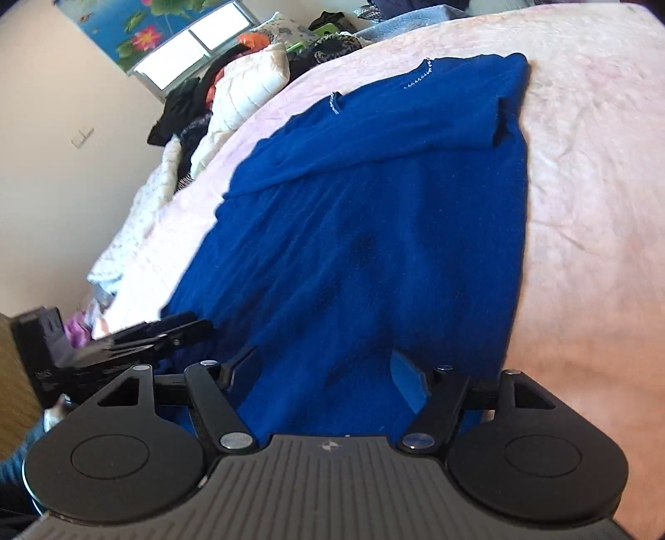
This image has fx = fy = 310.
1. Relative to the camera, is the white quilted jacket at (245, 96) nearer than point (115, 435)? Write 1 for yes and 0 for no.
0
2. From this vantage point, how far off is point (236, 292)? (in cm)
29.3 centimeters
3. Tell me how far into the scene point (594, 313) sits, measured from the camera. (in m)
0.110 meters
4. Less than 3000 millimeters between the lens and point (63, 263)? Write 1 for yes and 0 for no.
1
